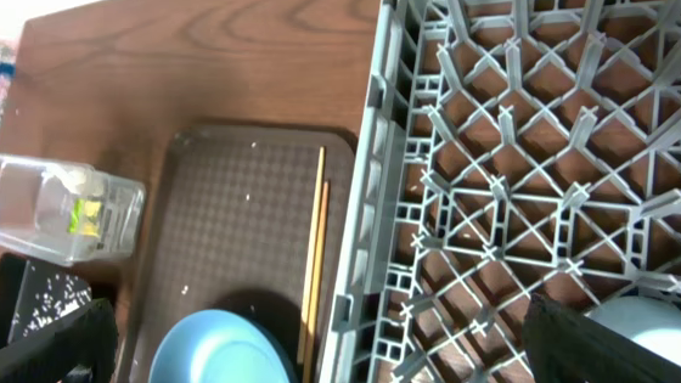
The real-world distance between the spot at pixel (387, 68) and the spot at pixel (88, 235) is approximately 430 millimetres.
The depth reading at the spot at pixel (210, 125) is 543 millimetres.
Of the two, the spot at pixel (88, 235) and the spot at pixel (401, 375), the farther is the spot at pixel (88, 235).
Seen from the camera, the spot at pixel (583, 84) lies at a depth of 343 millimetres.
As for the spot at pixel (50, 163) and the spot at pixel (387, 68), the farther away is the spot at pixel (50, 163).
